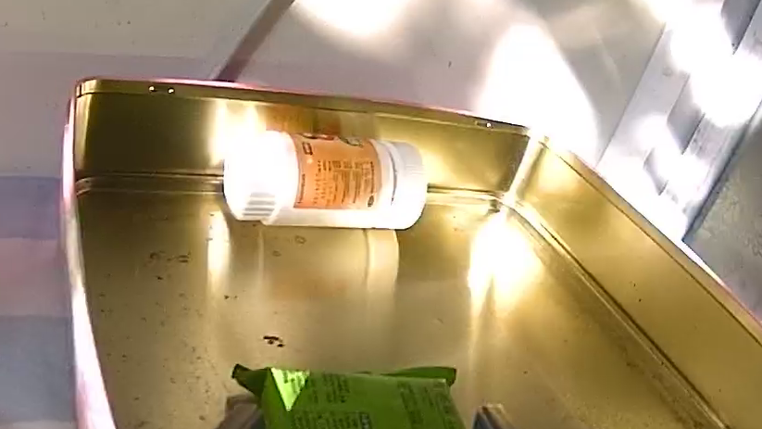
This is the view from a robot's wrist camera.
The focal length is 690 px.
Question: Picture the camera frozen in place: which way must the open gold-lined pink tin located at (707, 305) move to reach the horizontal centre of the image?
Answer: left

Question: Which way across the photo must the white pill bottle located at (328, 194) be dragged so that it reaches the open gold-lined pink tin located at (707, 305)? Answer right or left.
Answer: right

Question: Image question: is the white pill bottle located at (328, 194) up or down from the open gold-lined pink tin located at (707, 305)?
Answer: up

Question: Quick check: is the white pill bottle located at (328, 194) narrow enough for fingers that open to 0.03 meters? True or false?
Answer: false

